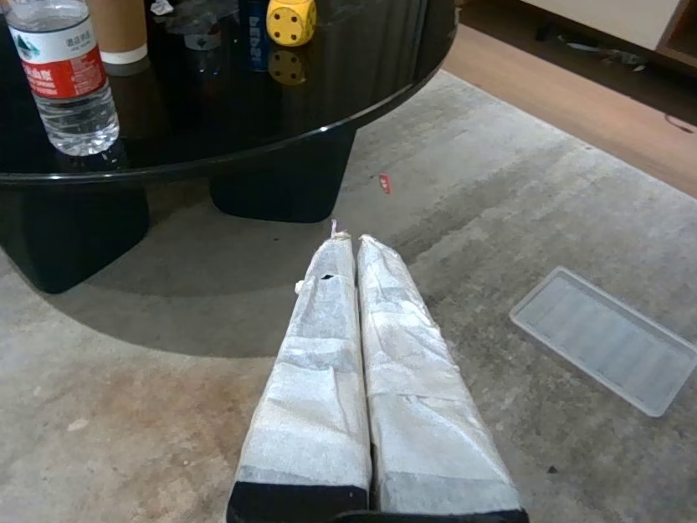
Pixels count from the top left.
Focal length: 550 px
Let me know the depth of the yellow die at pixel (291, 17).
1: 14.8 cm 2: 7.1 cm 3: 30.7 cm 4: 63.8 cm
4
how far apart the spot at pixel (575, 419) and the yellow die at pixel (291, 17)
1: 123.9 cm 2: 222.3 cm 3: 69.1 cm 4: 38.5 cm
3
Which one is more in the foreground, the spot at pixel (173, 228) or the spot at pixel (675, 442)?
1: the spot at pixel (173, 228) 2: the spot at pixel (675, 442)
2
